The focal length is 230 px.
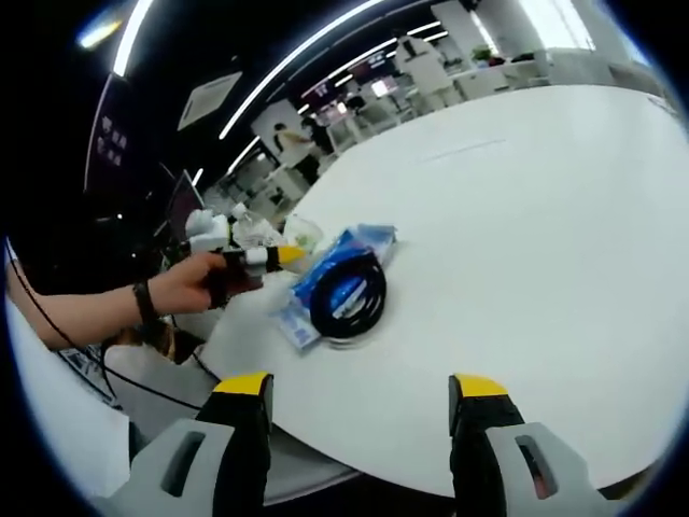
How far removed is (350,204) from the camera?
0.54 metres

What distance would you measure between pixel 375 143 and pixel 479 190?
72.3 centimetres

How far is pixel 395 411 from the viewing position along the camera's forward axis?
0.17 m

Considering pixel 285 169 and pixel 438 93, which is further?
pixel 285 169

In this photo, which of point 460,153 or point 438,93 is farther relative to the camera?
point 438,93

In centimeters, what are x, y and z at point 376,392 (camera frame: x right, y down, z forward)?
(2.1, 11.9, 19.5)

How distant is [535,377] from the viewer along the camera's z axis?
0.389ft

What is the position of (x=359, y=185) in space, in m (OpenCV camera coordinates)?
(0.012, -0.226, 0.599)

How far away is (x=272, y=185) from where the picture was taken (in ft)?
13.39

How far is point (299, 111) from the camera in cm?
365.8

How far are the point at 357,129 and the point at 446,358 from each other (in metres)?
3.39

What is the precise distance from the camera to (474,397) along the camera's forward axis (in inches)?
2.60

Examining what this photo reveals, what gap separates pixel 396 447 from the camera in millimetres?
145

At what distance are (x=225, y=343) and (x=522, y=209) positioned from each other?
613mm

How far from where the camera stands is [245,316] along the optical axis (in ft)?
1.54

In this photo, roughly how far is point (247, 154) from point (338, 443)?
17.474ft

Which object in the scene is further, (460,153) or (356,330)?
(460,153)
